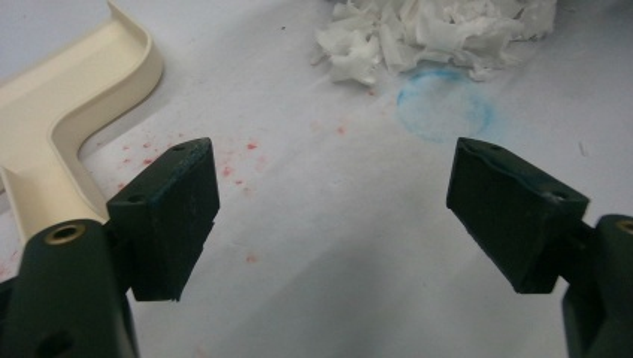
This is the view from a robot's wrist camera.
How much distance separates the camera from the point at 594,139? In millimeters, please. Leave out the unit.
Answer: 142
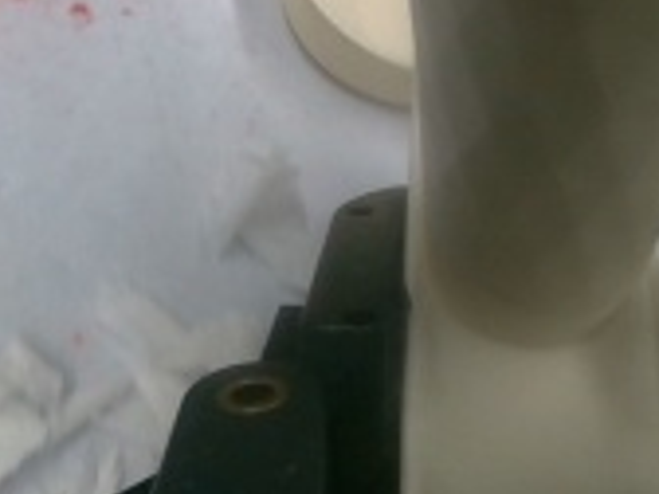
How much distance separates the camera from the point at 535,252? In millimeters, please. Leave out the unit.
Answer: 76
